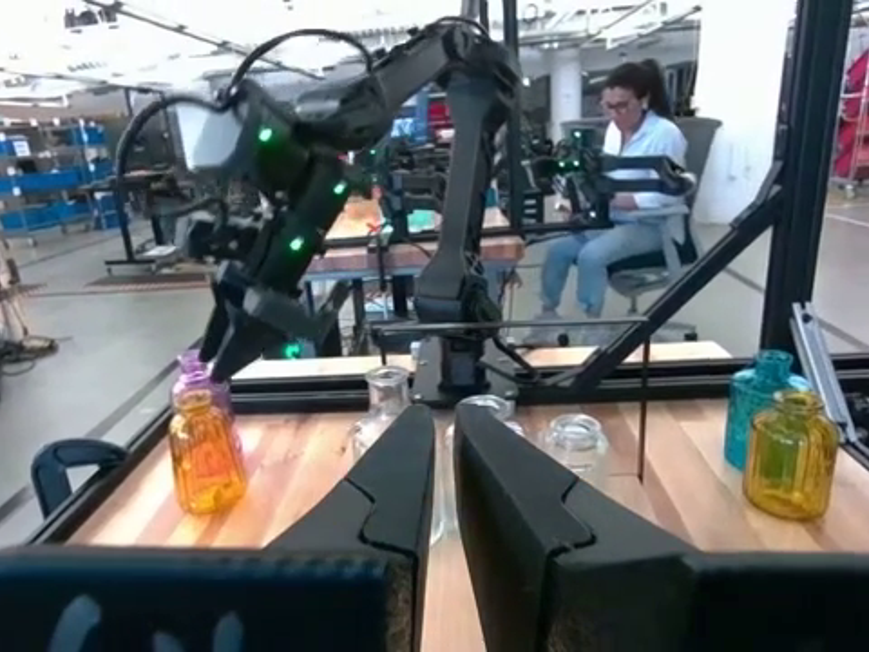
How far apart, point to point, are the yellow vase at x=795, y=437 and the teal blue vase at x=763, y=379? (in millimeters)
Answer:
77 mm
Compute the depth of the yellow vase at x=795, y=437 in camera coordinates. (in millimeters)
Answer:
465 mm
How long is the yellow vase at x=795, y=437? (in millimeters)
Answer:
105 mm
